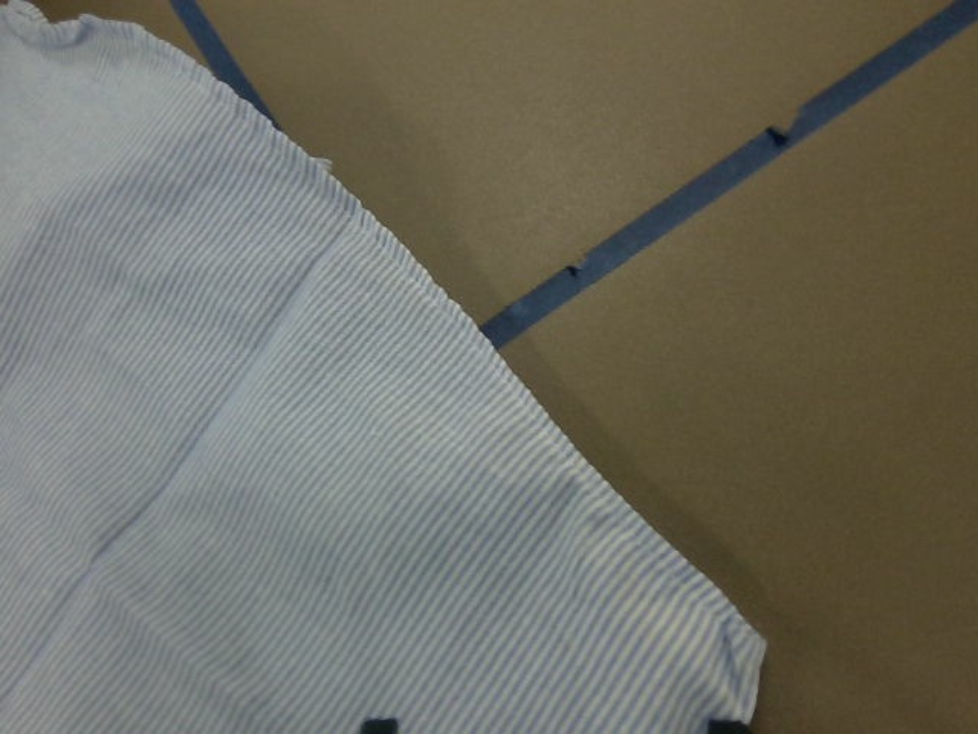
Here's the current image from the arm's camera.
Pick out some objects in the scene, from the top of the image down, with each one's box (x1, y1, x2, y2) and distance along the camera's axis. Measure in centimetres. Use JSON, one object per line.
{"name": "striped cloth", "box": [0, 0, 764, 734], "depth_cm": 19.8}
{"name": "blue tape strip", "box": [481, 0, 978, 349], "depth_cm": 20.7}
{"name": "blue tape strip", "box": [171, 0, 280, 128], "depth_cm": 29.0}

